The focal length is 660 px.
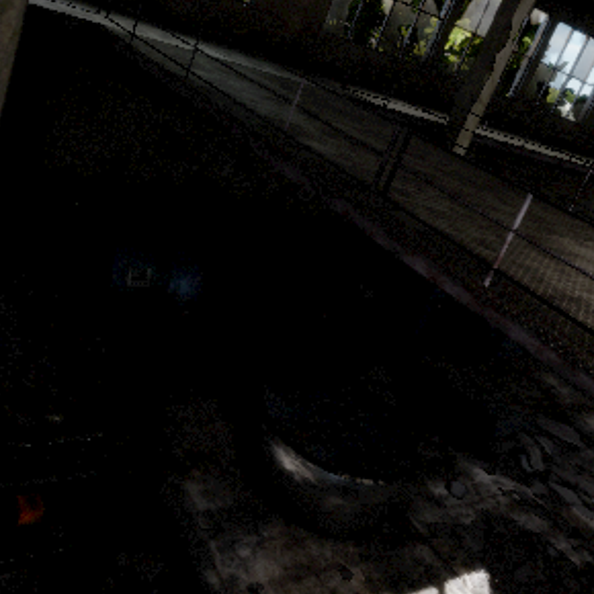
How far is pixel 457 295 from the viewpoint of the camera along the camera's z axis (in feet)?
15.1

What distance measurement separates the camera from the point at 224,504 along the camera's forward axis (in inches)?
304

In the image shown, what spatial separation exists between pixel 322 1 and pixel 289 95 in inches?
228

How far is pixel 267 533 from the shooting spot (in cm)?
761

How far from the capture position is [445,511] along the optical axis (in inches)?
364

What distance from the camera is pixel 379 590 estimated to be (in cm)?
756

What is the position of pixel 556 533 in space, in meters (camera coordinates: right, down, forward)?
(3.51, 3.15, 9.79)

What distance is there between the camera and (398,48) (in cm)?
2401

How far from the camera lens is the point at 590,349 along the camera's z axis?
13.1 feet

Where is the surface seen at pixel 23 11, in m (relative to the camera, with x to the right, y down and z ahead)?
(-3.71, -3.88, 8.22)

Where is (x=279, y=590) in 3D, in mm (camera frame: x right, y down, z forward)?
(-206, 2866, 7011)

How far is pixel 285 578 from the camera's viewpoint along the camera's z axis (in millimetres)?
7173

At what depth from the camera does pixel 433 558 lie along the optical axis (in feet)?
27.4
